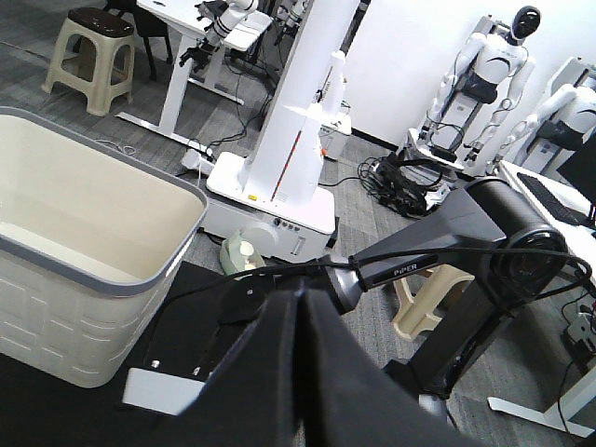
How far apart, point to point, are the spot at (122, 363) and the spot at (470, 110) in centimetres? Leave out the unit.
351
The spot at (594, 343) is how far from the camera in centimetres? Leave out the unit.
241
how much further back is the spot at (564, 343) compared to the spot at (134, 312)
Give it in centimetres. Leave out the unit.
205
